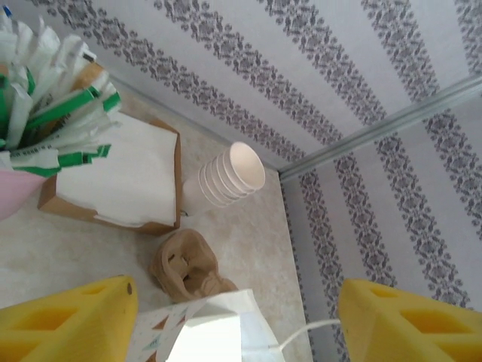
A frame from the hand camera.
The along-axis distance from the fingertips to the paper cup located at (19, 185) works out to 7 inches.
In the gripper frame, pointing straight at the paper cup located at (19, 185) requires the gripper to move down.
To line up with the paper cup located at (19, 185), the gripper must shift left.
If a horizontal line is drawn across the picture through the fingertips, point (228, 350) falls below it.
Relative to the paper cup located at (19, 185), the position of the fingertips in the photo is lower.
